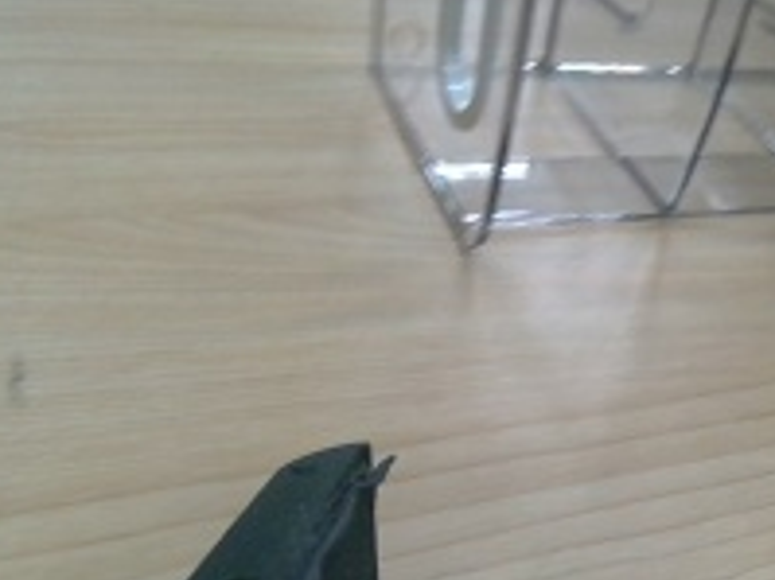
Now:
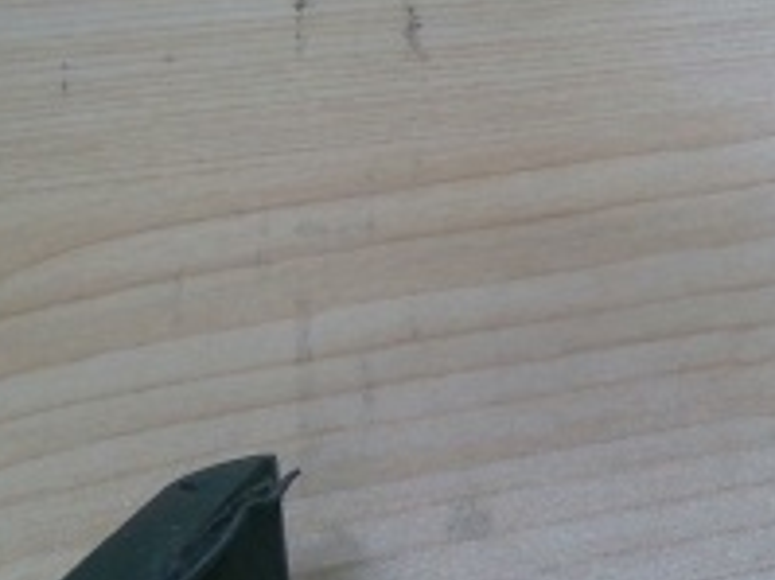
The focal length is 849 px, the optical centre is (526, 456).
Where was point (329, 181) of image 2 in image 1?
out of view
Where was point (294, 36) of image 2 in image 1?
out of view
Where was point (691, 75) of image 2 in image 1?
[239, 420]
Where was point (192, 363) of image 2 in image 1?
out of view
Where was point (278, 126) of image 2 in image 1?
out of view
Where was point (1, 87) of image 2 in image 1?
out of view
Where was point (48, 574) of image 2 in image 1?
out of view
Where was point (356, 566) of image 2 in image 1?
out of view
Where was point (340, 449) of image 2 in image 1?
out of view
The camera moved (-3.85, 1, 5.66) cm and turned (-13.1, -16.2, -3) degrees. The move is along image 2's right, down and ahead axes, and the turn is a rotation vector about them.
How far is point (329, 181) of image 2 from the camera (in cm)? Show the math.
In image 1: out of view, so can't triangulate
Depth ≈ 14.1 cm
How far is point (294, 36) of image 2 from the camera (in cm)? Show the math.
In image 1: out of view, so can't triangulate
Depth ≈ 15.8 cm
